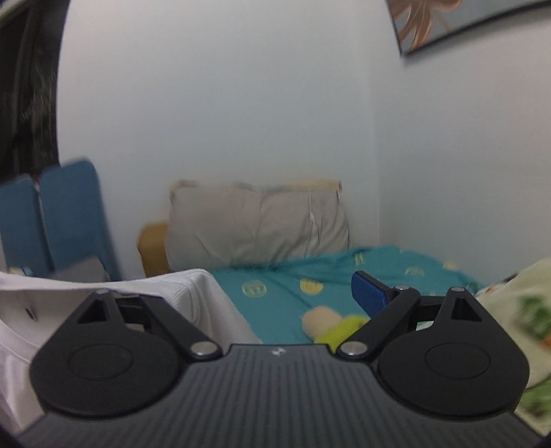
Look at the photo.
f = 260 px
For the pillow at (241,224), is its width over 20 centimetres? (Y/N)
Y
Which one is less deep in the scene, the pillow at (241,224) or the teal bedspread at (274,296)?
the teal bedspread
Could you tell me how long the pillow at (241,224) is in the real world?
70.3 centimetres
